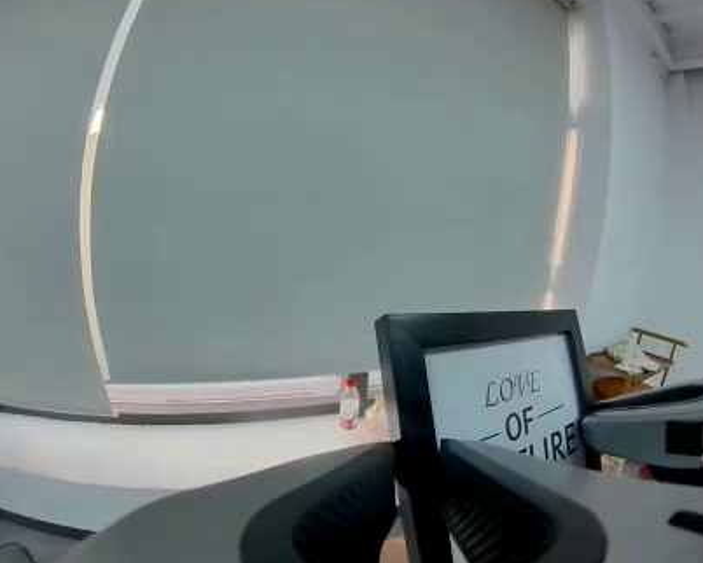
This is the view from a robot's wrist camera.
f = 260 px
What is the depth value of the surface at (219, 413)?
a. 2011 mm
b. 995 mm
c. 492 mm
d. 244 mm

b.

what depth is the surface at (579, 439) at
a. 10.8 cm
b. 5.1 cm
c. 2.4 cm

a.

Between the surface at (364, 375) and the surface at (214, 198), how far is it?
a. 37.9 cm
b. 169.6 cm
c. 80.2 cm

c.

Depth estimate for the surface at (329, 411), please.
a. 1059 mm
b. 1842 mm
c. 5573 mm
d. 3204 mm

a.

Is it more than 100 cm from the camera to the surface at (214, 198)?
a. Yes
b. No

b.

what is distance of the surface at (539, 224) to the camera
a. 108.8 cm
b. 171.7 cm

a.

